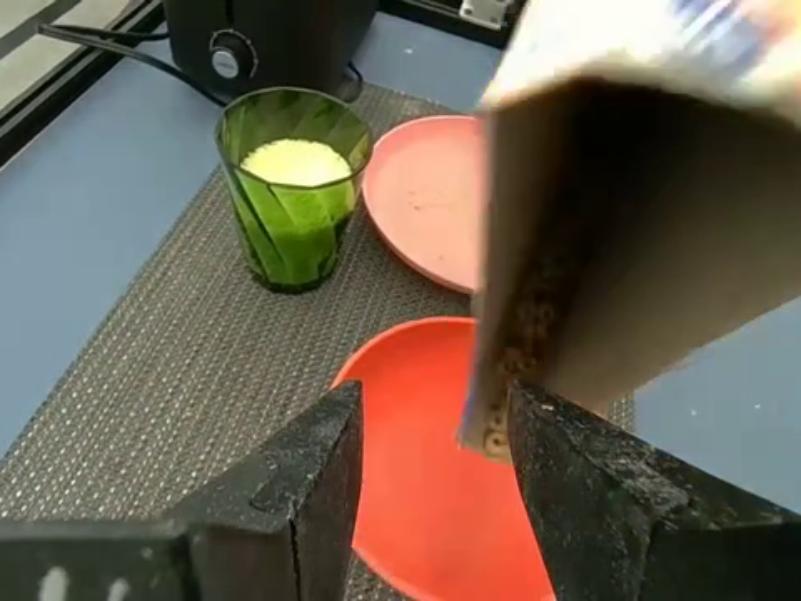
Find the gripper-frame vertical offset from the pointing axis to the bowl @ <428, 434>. down: 126 mm
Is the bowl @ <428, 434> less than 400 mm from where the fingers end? yep
